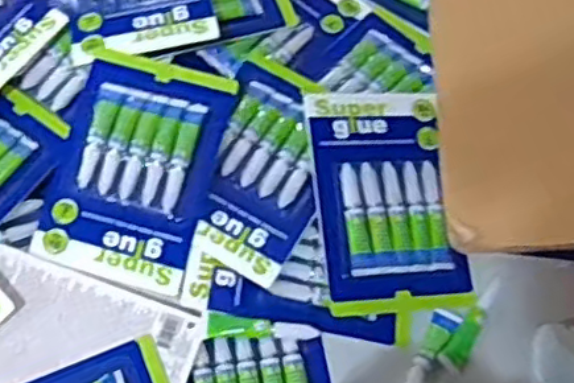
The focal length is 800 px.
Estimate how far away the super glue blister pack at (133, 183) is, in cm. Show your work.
Endpoints: (183, 67), (119, 286)
True span ≈ 17.1 cm
Span in the image = √((183 - 119)² + (286 - 67)²) = 228 px
Distance from the camera = focal length · true span / span in the image = 800 · 17.1 / 228 = 60.0 cm
